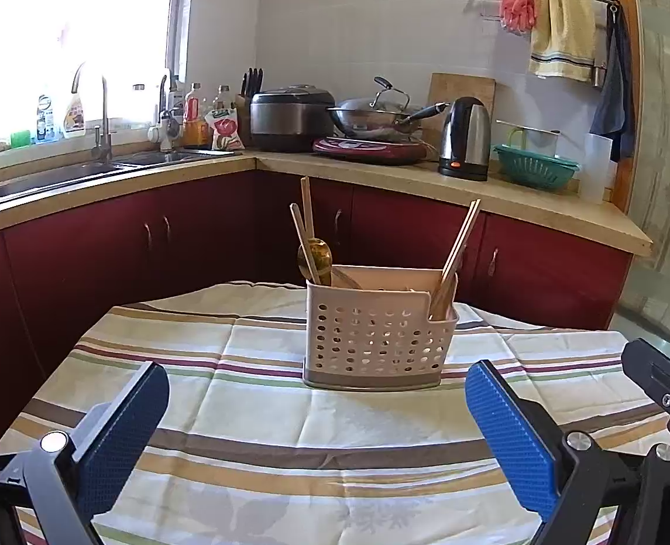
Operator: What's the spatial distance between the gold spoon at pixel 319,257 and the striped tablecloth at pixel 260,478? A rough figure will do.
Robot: 239 mm
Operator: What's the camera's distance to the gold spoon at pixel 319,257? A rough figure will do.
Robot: 381 mm
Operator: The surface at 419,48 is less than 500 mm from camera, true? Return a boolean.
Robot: False
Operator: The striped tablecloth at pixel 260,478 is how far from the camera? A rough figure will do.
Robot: 312 mm
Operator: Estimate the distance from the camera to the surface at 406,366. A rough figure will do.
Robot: 436 mm
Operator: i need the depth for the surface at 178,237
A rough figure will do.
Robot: 916 mm
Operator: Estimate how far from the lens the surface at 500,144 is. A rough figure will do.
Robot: 1002 mm
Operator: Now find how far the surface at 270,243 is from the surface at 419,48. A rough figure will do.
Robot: 971 mm
